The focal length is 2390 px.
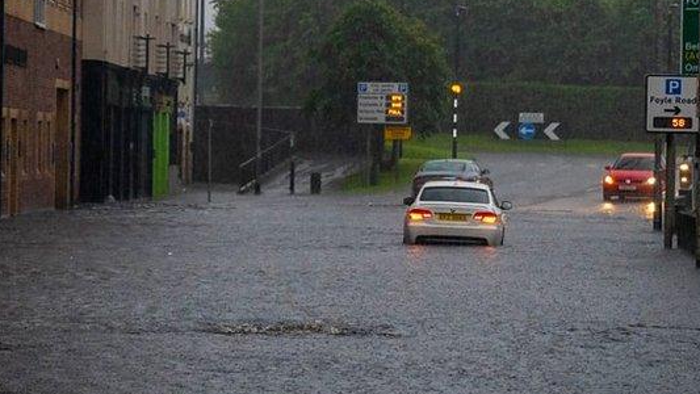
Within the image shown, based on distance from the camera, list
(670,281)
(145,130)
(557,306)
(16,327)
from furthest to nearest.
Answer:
(145,130) > (670,281) > (557,306) > (16,327)

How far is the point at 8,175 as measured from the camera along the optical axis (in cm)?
5620

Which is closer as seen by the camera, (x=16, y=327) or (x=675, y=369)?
(x=675, y=369)

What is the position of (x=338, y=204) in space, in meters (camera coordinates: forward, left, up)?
(72.65, 0.36, -0.22)

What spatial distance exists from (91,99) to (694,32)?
1236 inches

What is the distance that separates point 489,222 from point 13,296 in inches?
703

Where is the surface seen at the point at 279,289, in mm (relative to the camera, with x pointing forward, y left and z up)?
(27043, 801, -1045)

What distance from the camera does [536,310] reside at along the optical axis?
2413 centimetres

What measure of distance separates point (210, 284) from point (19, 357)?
10656 mm

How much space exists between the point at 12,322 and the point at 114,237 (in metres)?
22.7

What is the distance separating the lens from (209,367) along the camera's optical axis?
55.5ft

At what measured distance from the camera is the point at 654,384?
52.9ft

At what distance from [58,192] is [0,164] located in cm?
1172

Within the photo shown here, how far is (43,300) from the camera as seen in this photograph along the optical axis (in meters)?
24.5

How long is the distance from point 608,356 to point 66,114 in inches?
1900

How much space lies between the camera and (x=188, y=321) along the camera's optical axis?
70.8 feet

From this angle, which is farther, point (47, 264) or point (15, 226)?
point (15, 226)

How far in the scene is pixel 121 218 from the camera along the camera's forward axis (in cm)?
5563

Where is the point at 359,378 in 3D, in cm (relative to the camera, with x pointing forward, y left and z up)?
(1622, -6, -123)

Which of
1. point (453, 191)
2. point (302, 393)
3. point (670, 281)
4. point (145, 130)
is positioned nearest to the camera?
point (302, 393)

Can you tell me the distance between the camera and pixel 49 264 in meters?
32.5

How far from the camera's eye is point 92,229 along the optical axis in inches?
1893

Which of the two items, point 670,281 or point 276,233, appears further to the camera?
point 276,233
